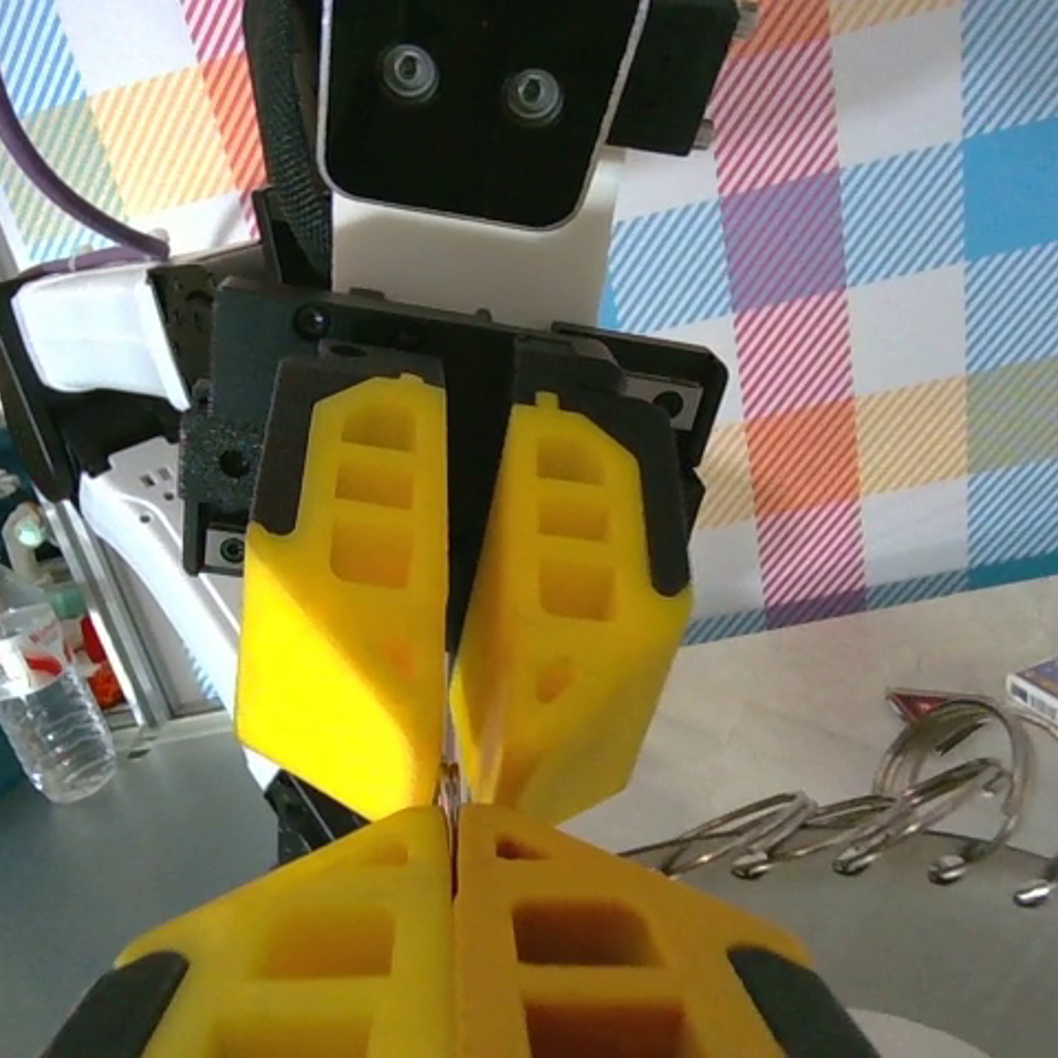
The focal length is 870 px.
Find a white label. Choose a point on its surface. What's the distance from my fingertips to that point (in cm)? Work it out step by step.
Where the fingertips would meet: pixel (453, 858), depth ≈ 9.3 cm
White label: pixel (16, 666), depth ≈ 65.9 cm
Forward = object depth - fingertip depth = 65.9 - 9.3 = 56.6 cm
Right of the fingertips ≈ -32.5 cm
Down from the fingertips ≈ 6.8 cm
Distance = sqrt(forward^2 + right^2 + down^2) = sqrt(56.6^2 + (-32.5)^2 + 6.8^2) = 65.6 cm
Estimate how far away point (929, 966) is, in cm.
41.2
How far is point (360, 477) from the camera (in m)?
0.120
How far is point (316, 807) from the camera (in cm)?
40.5
